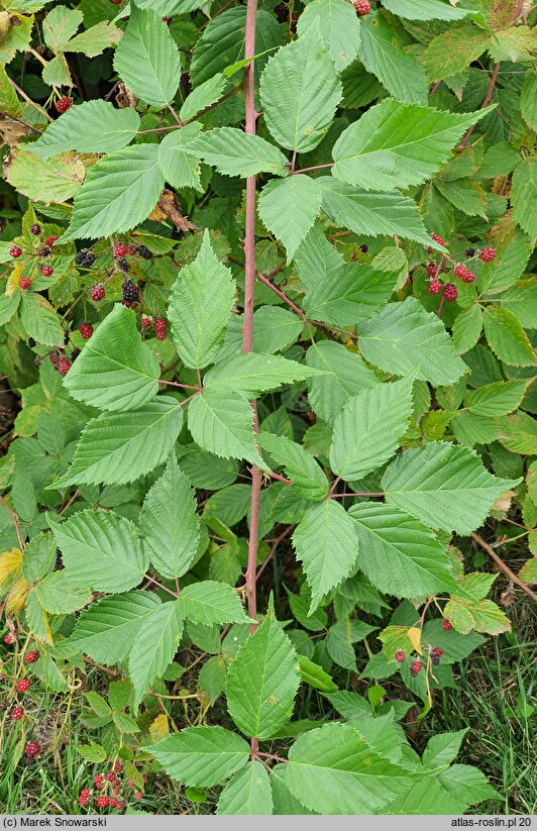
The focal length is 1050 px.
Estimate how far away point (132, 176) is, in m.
0.716
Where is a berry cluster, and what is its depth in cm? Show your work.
Pixel: (111, 790)
Endpoints: (79, 797), (146, 781)
Size in pixels = sqrt((146 - 79)**2 + (797 - 781)**2) = 69 px
Real size ~ 6.0 cm
Depth = focal length * real size / size in pixels = 1050 * 6.0 / 69 = 91.3 cm
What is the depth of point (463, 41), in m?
0.797
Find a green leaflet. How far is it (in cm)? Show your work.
Pixel: (399, 145)
Endpoints: (332, 168), (490, 111)
Size in pixels = sqrt((490 - 332)**2 + (168 - 111)**2) = 168 px
Real size ~ 10.5 cm
Depth = focal length * real size / size in pixels = 1050 * 10.5 / 168 = 65.6 cm
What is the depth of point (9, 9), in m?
0.825
